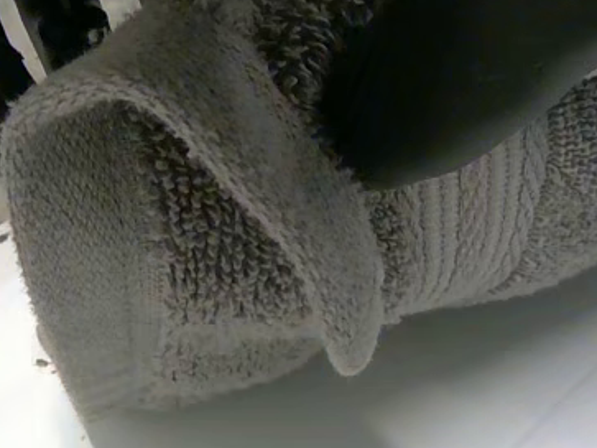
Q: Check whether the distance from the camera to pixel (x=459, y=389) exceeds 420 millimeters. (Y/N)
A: N
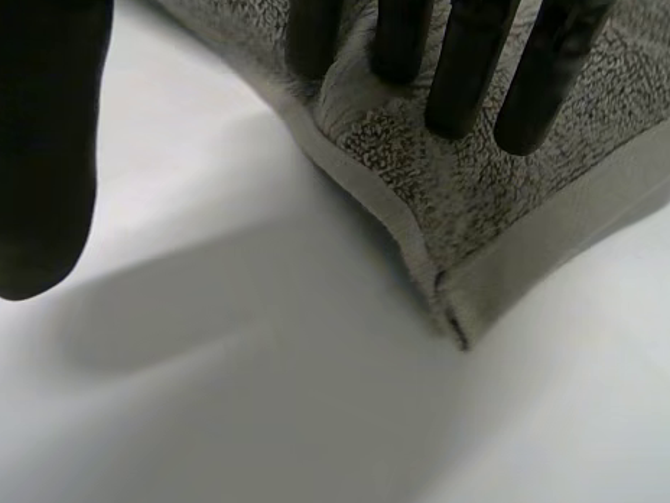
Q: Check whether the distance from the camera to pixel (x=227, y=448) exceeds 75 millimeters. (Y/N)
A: Y
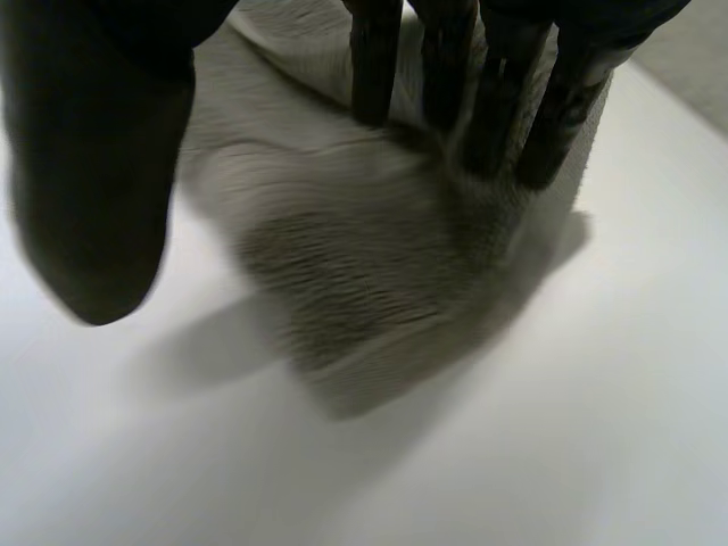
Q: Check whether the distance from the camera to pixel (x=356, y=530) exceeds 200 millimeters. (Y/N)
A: N
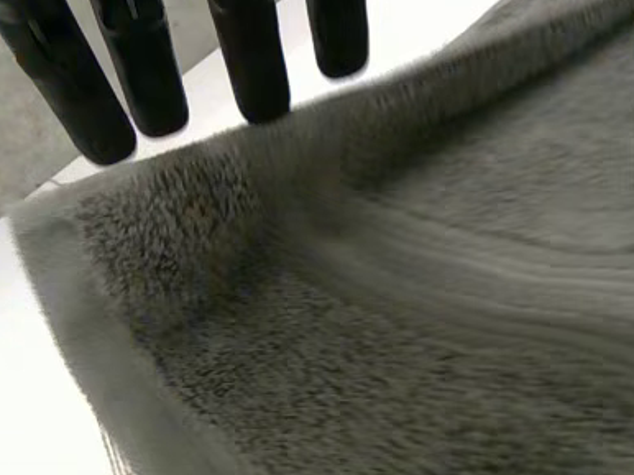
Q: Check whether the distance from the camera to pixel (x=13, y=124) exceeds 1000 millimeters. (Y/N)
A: N
